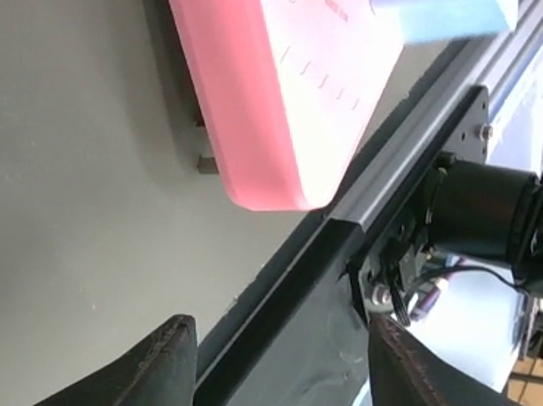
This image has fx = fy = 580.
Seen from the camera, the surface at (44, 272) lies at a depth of 166 mm.
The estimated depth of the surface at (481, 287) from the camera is 592 mm.
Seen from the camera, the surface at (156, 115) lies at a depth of 189 mm.
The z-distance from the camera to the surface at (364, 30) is 199 mm.
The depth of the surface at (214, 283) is 232 mm.
